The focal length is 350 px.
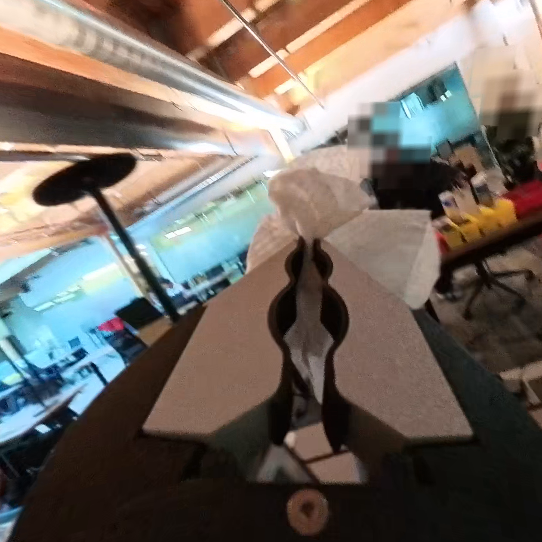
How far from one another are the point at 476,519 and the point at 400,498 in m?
0.01

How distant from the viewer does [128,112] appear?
9.410 feet

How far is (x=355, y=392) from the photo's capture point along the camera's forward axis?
70 millimetres

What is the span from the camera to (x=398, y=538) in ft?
0.15

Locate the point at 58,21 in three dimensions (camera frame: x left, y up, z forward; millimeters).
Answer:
(949, 1137, 1725)

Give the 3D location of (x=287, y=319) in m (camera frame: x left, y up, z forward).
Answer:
(-0.006, -0.015, 0.105)

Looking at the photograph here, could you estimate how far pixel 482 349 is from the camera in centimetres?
219.5

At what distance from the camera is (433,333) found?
0.08m

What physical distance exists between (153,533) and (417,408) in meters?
0.05

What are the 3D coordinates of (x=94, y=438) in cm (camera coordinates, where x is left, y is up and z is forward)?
(3.1, -3.1, 6.7)

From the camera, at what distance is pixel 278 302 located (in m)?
0.10

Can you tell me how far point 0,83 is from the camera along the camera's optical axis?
203.4 cm

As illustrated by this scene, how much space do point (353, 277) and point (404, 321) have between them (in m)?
0.02

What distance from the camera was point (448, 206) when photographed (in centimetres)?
238.6

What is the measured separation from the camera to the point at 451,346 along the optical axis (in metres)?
0.08
